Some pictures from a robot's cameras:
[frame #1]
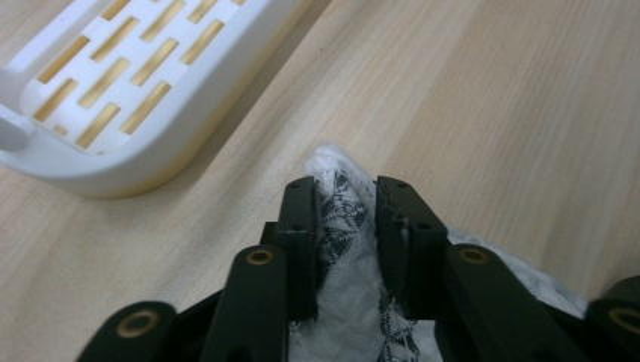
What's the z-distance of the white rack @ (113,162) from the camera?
Roughly 3.6 inches.

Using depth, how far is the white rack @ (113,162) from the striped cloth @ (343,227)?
Roughly 2.6 inches.

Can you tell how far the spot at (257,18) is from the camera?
Roughly 4.3 inches.

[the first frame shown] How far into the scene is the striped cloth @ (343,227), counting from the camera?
Roughly 3.6 inches.

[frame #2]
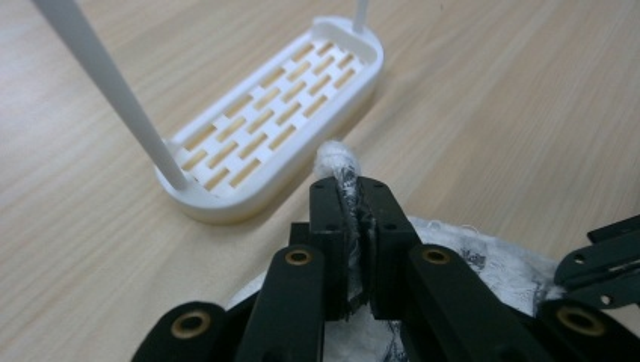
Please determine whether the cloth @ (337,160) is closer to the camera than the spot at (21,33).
Yes.

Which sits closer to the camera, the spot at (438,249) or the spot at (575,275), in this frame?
The spot at (438,249).

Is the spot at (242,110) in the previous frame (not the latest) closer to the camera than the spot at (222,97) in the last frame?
Yes.

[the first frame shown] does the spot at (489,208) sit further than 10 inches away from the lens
No.

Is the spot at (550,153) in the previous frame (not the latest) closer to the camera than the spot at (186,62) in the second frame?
Yes.

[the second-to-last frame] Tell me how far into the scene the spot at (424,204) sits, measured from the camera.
Roughly 3.2 inches.

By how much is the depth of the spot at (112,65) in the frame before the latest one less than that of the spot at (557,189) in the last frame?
3.7 inches.

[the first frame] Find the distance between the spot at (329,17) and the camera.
Roughly 5.4 inches.

